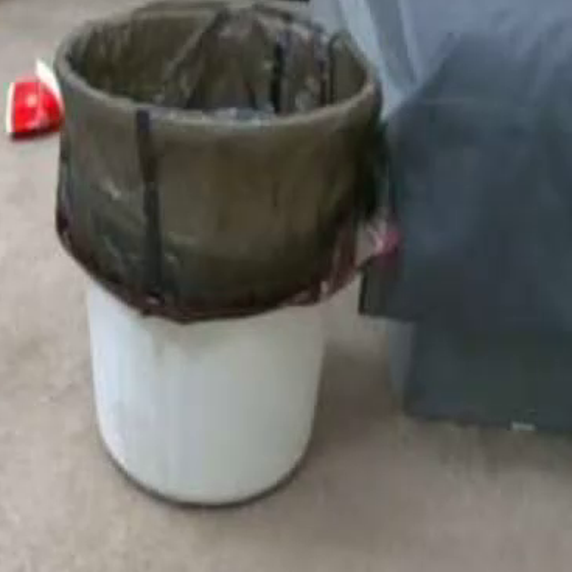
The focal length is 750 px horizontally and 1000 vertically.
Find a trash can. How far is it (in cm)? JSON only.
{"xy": [221, 123], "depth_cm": 47.7}
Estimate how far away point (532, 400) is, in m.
0.72
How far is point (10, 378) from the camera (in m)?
0.73
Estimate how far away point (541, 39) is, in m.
0.59
